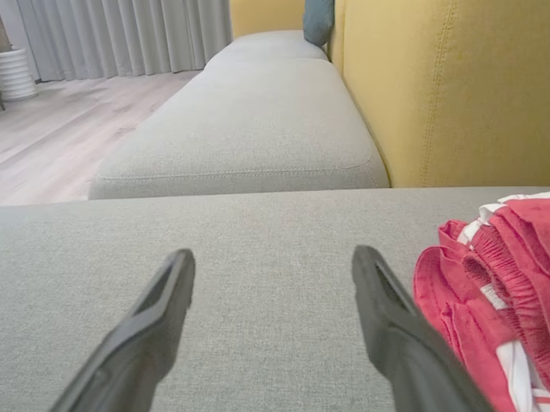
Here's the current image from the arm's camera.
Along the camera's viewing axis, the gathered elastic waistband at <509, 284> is 22.5 centimeters out.
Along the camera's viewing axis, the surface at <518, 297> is 21.7 centimeters out.
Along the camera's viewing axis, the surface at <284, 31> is 267.1 centimeters out.
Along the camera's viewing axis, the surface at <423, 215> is 42.4 centimeters out.
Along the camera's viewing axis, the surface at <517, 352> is 23.5 centimeters out.
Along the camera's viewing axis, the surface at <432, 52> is 55.6 centimeters out.
